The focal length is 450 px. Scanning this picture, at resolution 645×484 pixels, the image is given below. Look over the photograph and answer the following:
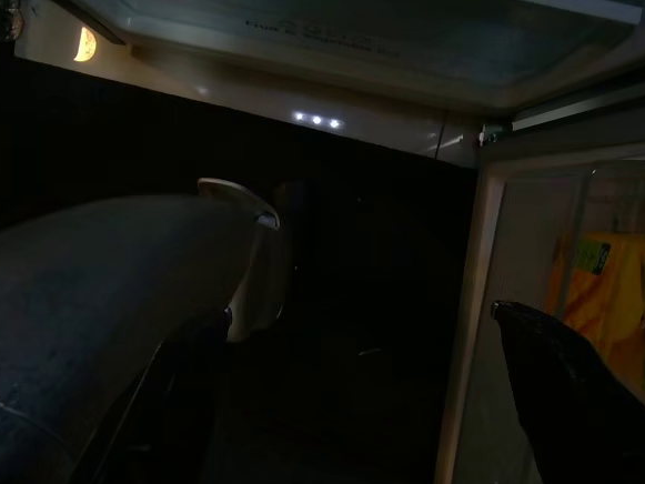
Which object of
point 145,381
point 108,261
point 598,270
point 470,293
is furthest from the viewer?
point 470,293

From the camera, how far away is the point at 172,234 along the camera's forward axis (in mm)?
143

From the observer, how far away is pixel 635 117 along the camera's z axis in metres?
0.242

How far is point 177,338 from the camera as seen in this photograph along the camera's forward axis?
8.7 centimetres

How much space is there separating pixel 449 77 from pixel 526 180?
0.129 metres

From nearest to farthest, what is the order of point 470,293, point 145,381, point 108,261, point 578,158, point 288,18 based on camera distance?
point 145,381
point 108,261
point 578,158
point 288,18
point 470,293

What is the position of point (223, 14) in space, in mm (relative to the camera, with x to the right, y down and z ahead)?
(-87, -200, 391)

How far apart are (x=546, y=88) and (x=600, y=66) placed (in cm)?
7.8

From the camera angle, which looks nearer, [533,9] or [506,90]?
[533,9]

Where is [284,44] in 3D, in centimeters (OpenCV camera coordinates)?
(-3.5, -18.4, 41.5)

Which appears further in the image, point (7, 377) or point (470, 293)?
point (470, 293)

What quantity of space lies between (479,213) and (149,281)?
0.407 m

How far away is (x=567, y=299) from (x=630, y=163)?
0.251 feet

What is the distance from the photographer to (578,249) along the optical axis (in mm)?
240

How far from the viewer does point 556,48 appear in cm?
30.6

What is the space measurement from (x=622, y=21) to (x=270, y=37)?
0.277 m

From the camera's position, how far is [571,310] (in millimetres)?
231

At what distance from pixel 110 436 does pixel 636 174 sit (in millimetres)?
252

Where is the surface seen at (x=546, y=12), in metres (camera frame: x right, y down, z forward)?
(0.126, -0.129, 0.250)

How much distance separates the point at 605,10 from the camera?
0.242 m

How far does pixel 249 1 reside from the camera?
1.170ft

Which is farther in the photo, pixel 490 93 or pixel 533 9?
pixel 490 93

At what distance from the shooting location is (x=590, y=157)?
0.267 meters
